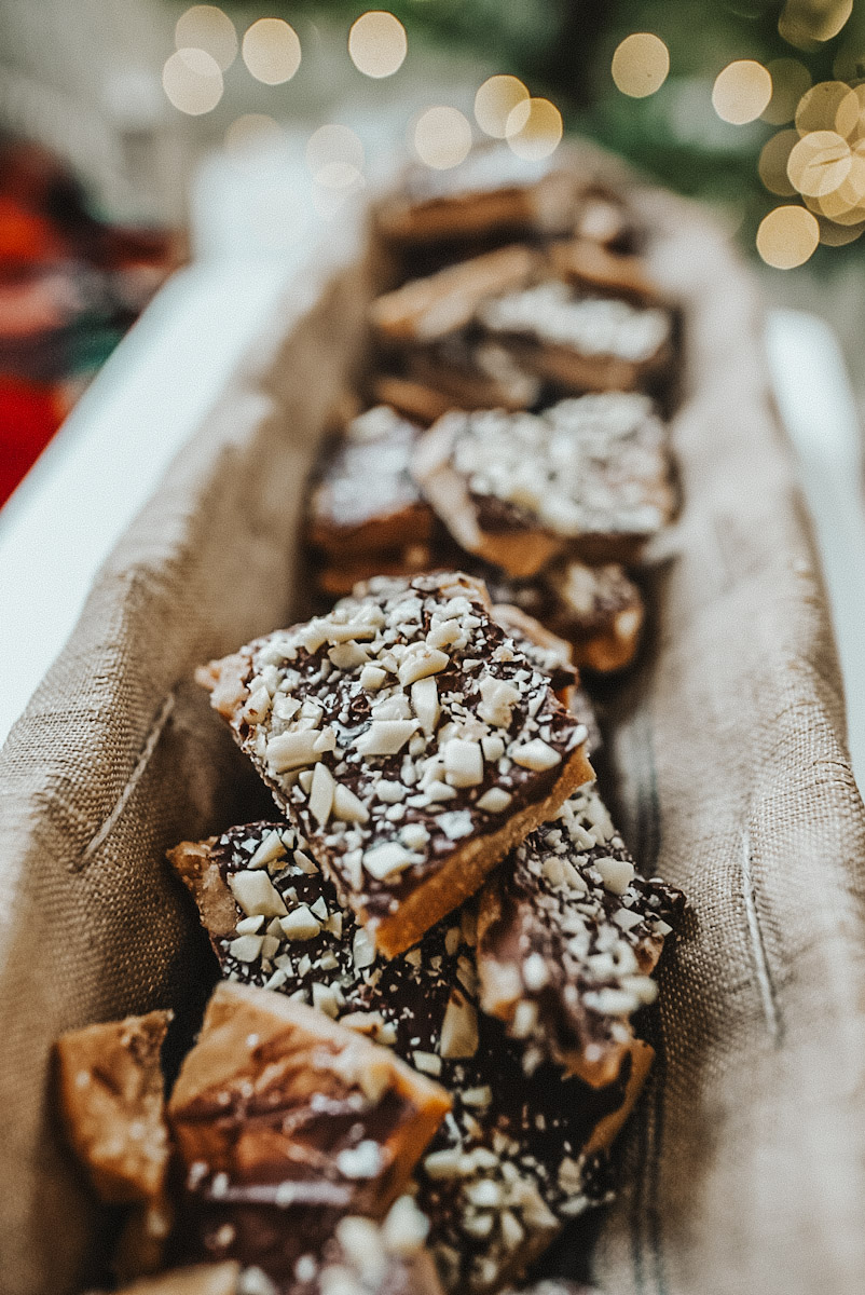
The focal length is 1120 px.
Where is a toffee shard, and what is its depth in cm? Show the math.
Pixel: (404, 744)
Endpoints: (303, 627), (497, 860)
Apparent size = √((497 - 303)² + (860 - 627)²) = 303 px
Physical size ≈ 4.8 cm
Depth = focal length · physical size / apparent size = 1120 · 4.8 / 303 = 17.7 cm
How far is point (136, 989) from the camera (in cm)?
17.6
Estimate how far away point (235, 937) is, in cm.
17.9
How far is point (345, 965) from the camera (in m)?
0.176
